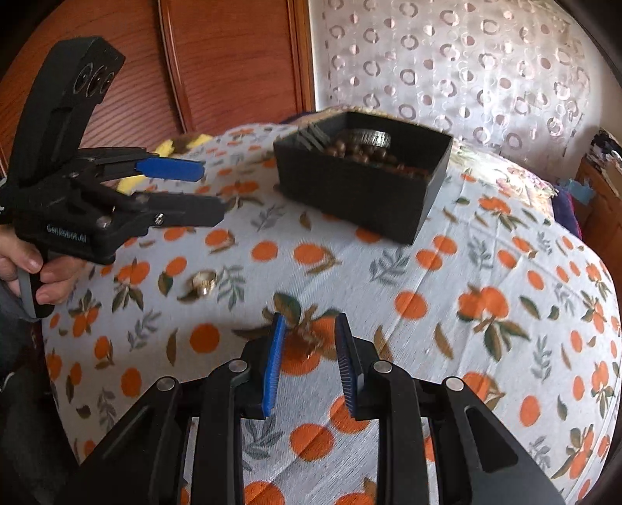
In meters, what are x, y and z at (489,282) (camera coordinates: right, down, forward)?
(0.132, 0.015, 0.139)

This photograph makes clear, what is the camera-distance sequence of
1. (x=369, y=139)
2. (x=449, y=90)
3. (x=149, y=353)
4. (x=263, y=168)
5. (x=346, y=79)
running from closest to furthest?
(x=149, y=353), (x=369, y=139), (x=263, y=168), (x=449, y=90), (x=346, y=79)

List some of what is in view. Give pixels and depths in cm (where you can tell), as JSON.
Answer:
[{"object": "orange-print cloth", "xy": [486, 349], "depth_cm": 10.9}, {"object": "matt black box", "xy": [361, 194], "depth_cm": 16.0}, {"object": "polished gold-coloured ring", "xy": [204, 280]}, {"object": "shiny metal bangle", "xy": [373, 136]}]

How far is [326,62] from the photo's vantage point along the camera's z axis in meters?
1.61

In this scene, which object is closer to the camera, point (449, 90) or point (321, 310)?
point (321, 310)

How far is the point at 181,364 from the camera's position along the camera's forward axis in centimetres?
12.1

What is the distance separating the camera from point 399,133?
216 millimetres

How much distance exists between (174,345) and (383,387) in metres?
0.13

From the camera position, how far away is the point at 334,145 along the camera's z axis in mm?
195

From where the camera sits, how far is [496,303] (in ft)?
0.42

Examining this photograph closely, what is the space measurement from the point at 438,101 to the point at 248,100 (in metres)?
1.48

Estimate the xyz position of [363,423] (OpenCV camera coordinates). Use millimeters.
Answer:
(26, 79, 96)

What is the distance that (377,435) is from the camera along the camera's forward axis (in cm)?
9.1

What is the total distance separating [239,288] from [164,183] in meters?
0.24

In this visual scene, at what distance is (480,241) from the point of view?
0.542 ft

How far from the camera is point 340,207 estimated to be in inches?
7.18

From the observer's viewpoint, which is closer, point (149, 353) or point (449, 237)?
point (149, 353)

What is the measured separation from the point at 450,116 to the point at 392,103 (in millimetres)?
504
